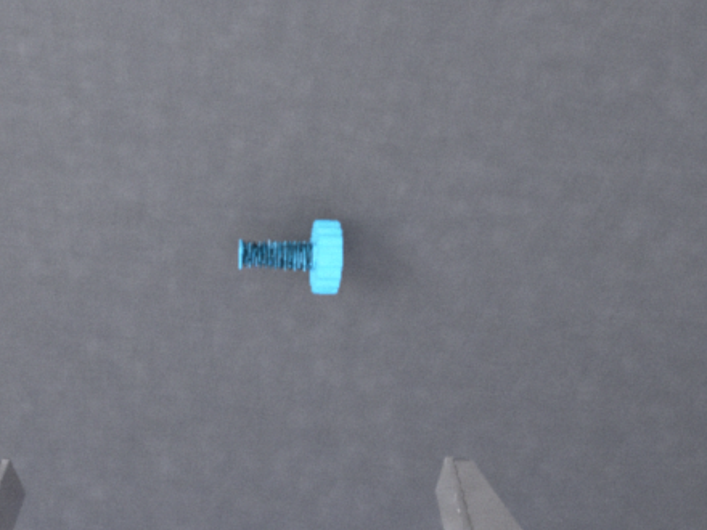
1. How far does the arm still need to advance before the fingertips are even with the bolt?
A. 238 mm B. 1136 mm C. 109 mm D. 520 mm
C. 109 mm
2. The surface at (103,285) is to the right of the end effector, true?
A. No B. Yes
A. No
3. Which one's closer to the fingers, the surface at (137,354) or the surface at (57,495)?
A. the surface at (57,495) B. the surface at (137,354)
B. the surface at (137,354)
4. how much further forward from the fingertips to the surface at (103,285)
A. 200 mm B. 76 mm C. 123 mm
C. 123 mm
